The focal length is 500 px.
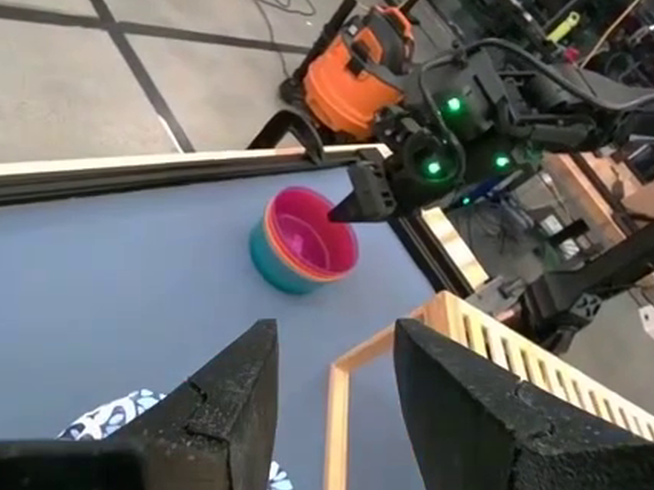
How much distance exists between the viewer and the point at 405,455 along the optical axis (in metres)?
0.546

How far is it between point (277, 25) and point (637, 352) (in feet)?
10.571

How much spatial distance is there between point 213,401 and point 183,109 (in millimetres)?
2193

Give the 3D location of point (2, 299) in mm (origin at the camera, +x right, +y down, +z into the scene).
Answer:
(-255, 43, 369)

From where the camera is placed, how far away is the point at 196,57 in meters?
2.410

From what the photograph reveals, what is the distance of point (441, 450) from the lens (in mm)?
82

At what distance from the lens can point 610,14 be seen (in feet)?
14.293

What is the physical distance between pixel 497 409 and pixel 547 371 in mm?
479

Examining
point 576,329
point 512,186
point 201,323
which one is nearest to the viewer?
point 201,323

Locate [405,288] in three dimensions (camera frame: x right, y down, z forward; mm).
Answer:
(113, 65, 738)

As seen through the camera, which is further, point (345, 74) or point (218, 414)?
point (345, 74)

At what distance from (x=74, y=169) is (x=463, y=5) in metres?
5.208

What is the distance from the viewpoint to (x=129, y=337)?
42.1cm

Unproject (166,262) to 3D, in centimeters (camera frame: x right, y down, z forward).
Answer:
(-16.3, 1.8, 49.1)

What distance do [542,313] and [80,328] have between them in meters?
0.571

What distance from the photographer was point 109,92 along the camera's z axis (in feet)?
6.096

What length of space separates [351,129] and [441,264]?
6.285 ft

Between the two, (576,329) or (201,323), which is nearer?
(201,323)

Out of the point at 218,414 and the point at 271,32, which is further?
the point at 271,32

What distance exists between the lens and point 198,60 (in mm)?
2402

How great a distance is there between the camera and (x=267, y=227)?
540mm

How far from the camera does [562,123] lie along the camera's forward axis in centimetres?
44.7

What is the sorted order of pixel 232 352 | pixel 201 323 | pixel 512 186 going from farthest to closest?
pixel 512 186 → pixel 201 323 → pixel 232 352
